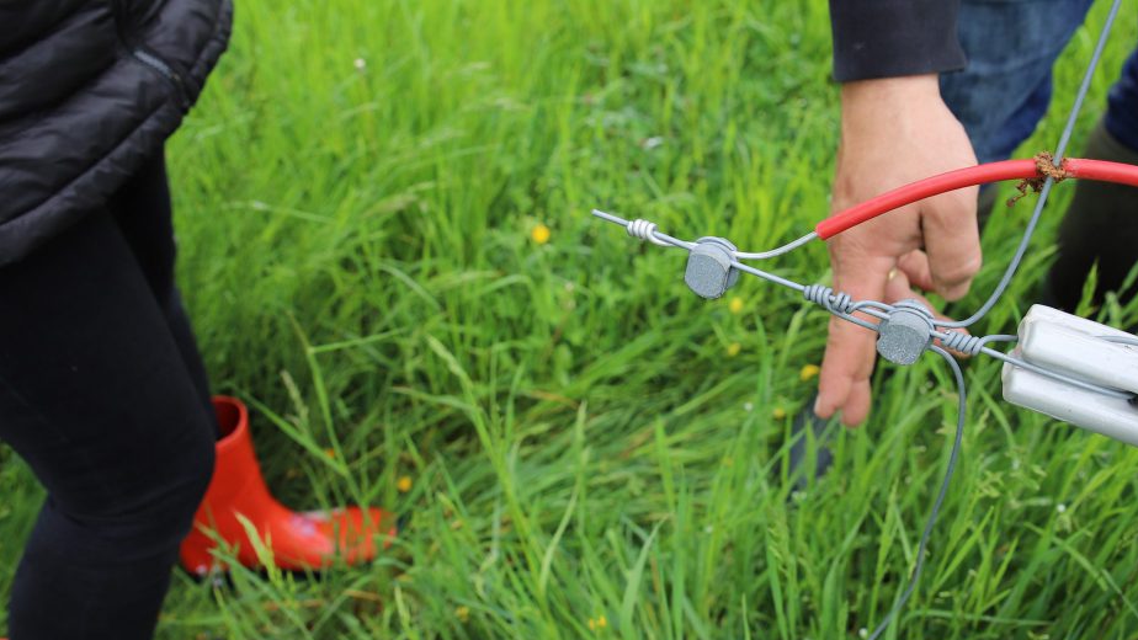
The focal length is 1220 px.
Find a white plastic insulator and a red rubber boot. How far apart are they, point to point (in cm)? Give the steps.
White plastic insulator: pixel (1100, 371), depth ≈ 63.7 cm
Red rubber boot: pixel (271, 516), depth ≈ 127.9 cm
Offset across the image ≈ 66.6 cm
Depth offset = 127.9 - 63.7 = 64.2 cm
Straight-line distance = sqrt(offset across the image^2 + depth offset^2) = sqrt(66.6^2 + 64.2^2) = 92.5 cm
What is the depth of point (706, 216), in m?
1.50
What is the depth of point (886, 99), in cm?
83.9
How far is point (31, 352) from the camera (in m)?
0.82
